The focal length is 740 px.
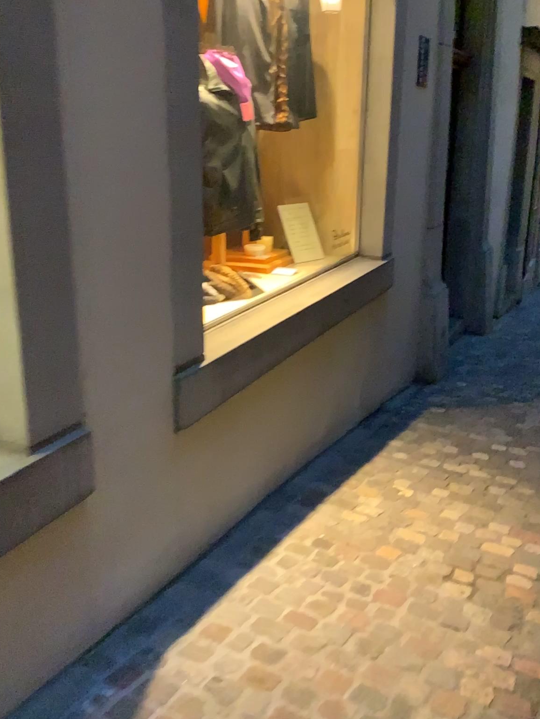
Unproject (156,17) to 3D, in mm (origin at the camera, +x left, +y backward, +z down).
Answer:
(300, -1923, -907)

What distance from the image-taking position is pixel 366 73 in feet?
12.8

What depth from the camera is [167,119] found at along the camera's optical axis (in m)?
2.03

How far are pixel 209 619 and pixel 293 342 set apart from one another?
47.9 inches

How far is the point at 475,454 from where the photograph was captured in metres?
3.87

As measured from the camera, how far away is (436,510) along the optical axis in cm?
314

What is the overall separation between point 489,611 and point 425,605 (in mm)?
203

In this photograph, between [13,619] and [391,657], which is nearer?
[13,619]

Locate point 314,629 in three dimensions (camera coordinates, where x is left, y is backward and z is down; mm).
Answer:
(-131, -2236, 799)

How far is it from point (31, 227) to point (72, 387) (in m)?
0.41

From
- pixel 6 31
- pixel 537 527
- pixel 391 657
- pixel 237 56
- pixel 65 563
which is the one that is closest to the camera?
pixel 6 31

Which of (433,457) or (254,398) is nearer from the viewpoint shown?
(254,398)

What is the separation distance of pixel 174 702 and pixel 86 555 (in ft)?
1.42

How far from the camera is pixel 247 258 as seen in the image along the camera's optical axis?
3.72 meters

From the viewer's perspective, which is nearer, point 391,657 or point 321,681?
point 321,681

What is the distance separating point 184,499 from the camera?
248cm

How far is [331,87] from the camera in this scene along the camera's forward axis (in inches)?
160

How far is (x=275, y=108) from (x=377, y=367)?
1.63 meters

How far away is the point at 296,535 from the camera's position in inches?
110

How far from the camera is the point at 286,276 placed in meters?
3.58

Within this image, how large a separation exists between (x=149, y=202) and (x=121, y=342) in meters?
0.39

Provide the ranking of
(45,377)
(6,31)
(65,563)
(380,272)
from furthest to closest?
(380,272)
(65,563)
(45,377)
(6,31)

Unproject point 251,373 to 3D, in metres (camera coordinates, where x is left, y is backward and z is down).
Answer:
(0.07, -2.76, 0.05)
